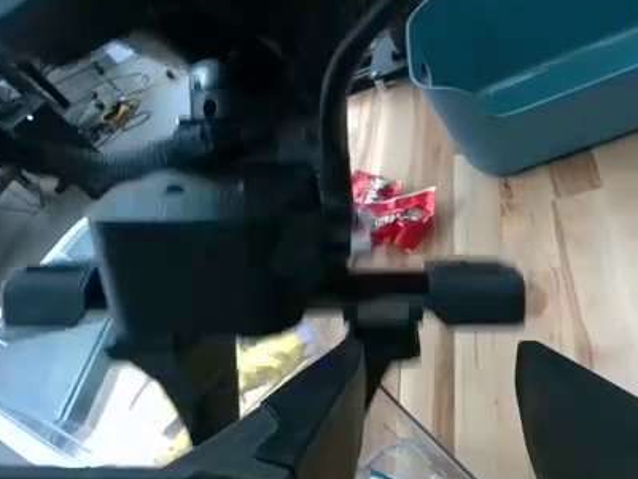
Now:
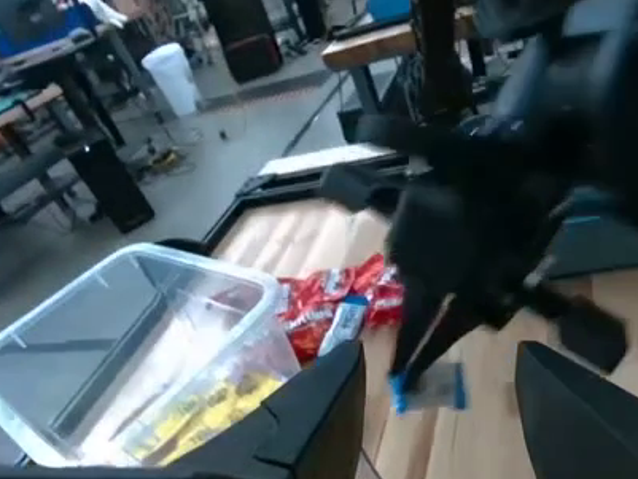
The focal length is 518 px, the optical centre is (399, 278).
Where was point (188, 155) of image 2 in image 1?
[139, 103]
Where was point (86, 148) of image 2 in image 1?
[29, 117]
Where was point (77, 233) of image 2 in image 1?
[47, 208]
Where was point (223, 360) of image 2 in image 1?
hidden
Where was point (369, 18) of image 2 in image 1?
out of view
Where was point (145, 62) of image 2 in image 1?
hidden
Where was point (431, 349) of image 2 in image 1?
hidden
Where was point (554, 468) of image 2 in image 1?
on the gripper
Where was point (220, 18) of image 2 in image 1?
out of view
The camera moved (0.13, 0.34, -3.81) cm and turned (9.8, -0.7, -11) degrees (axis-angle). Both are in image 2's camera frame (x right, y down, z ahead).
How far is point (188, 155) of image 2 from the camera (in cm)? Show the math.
Match in image 1: (139, 103)
Lens distortion: small
Corrected for the turn = (139, 103) rotated by (-9.8, 0.7, 11) degrees = (187, 155)
Disparity in x = 187 - 188 = -1 px, too small to triangulate
Estimated depth ≈ 428.3 cm
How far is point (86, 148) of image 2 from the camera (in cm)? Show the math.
Match in image 1: (29, 117)
Lens distortion: small
Corrected for the turn = (29, 117) rotated by (-9.8, 0.7, 11) degrees = (83, 148)
Disparity in x = 83 - 86 = -3 px, too small to triangulate
Estimated depth ≈ 317.1 cm
